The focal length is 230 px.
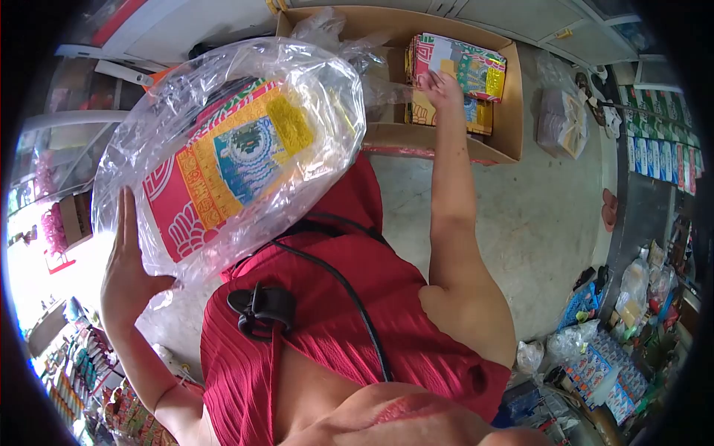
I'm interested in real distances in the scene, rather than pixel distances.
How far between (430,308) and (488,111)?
0.744 metres

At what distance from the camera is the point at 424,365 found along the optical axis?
13.7 centimetres

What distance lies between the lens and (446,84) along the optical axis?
368 mm

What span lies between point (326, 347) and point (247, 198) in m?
0.218

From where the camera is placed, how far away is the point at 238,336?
0.573 feet

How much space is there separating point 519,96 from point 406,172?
471 millimetres

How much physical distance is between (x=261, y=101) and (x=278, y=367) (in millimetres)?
295

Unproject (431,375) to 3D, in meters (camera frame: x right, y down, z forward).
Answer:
(0.050, 0.101, 0.131)

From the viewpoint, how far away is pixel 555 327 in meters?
1.088

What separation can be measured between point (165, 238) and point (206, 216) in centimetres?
8.4

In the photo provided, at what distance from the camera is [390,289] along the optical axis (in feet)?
0.668

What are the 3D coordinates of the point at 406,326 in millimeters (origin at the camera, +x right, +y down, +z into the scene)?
(38, 79, 174)

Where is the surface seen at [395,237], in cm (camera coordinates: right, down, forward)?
(13.6, 2.9, 86.6)

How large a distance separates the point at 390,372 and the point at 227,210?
273 millimetres

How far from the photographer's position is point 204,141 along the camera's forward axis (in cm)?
25.0

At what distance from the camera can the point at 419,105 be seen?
616 mm

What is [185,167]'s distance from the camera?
0.248 meters

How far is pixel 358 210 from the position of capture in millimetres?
440
